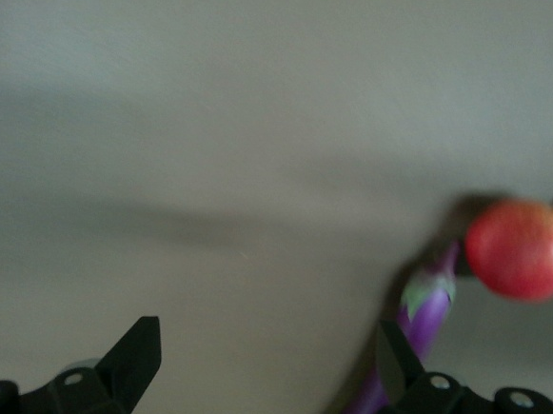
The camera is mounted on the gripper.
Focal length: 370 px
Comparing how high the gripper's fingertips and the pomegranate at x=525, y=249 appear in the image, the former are lower.
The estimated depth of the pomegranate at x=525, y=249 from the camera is 267mm.
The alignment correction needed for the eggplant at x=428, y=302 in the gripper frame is 119mm right and 30mm down.
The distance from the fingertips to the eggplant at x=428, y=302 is 177mm.
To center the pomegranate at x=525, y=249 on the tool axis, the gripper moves 181mm right and 17mm up.
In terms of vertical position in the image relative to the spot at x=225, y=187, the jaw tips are further down.
